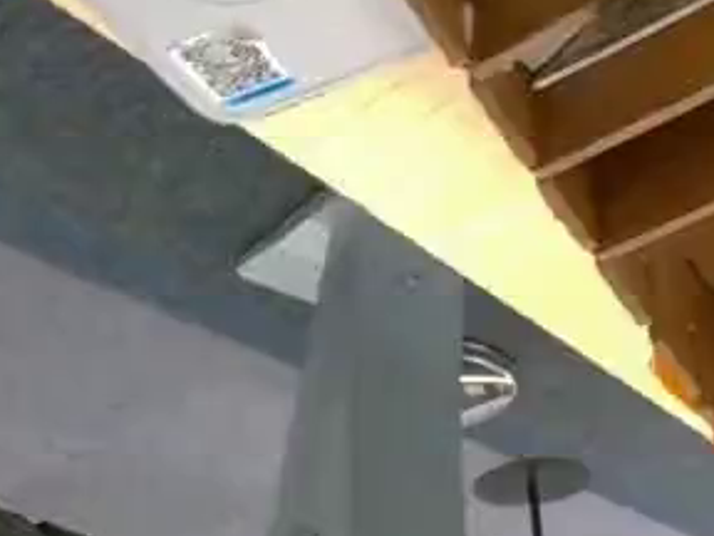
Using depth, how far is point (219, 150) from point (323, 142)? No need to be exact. About 1.2 meters.
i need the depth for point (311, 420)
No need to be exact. About 1.5 meters.
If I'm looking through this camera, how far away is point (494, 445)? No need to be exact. About 2.4 meters.
